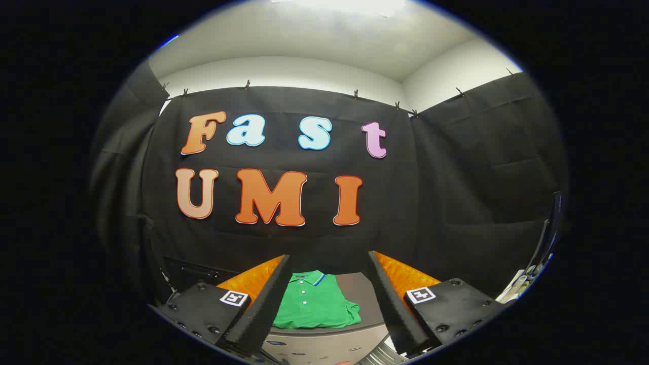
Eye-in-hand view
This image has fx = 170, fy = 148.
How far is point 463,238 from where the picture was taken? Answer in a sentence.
Relative to the camera, point 463,238 sits at a depth of 79.9 centimetres.
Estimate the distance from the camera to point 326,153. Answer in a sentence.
Judging by eye, point 326,153 is 103.7 centimetres from the camera.
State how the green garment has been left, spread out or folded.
Folded
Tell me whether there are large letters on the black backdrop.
Yes, large colourful letters are fixed to the black backdrop.
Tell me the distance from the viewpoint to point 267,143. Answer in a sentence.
Point 267,143 appears at a camera distance of 94.1 centimetres.
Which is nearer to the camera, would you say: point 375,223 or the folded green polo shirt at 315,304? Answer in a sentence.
Depth-wise, of point 375,223 and the folded green polo shirt at 315,304, the nearer is the folded green polo shirt at 315,304.
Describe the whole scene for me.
A fisheye view shows black fabric hung around a room, with pale walls and ceiling above it and big letters reading "Fast UMI" on the fabric. In front, two dark gripper fingers with orange parts and black-and-white markers reach towards a green polo shirt lying on a surface.
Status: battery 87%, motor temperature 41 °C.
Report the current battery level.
The battery level is 87%.
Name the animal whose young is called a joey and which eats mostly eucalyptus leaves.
The koala
